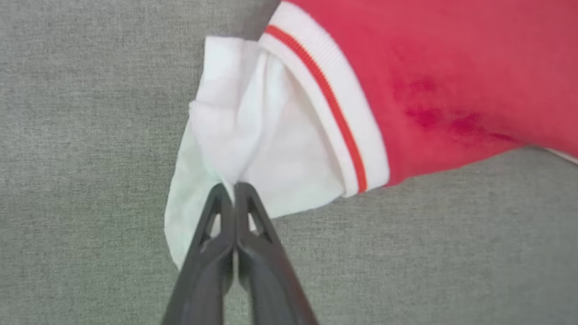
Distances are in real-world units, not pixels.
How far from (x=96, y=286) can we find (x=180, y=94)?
0.095 m

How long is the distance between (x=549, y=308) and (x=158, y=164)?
0.202 m

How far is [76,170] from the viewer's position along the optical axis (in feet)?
0.453

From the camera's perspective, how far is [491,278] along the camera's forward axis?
0.177 metres

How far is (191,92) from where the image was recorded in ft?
0.484

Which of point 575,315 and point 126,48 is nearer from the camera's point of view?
point 126,48

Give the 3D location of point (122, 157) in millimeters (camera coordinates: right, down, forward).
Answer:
(-74, -2, 142)

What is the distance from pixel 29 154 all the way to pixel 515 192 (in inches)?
9.06

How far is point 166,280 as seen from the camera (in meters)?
0.148

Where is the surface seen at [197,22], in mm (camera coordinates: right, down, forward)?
(-43, -66, 149)

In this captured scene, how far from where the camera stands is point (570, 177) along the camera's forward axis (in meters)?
0.183

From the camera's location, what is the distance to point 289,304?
62 millimetres

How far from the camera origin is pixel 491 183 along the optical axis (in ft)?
0.574

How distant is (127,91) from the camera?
0.467 feet

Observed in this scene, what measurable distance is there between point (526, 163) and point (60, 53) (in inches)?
9.03

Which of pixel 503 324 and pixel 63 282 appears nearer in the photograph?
pixel 63 282

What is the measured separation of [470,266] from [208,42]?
6.38 inches

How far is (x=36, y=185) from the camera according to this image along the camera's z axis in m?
0.135

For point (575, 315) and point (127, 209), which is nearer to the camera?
point (127, 209)

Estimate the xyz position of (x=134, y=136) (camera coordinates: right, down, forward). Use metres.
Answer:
(-0.069, -0.012, 0.143)

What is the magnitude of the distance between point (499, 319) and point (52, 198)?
0.718 ft
